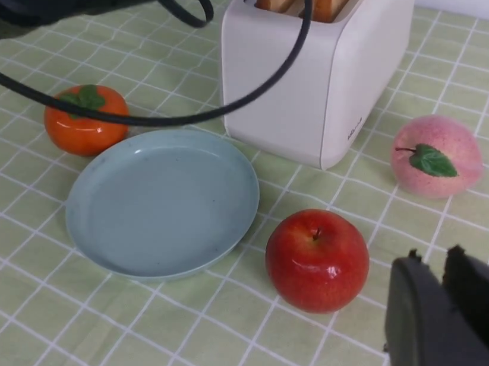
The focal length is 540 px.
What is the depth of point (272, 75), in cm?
45.6
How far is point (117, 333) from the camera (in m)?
0.448
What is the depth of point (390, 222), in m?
0.500
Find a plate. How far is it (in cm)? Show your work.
Position in the image: (163, 200)
Opposite edges: (77, 248), (249, 162)
Span in the image = √((249 − 77)² + (248 − 162)²) = 192 px
Physical span ≈ 18.6 cm
Distance from the camera = focal length × physical span / span in the image = 540 × 18.6 / 192 = 52.3 cm
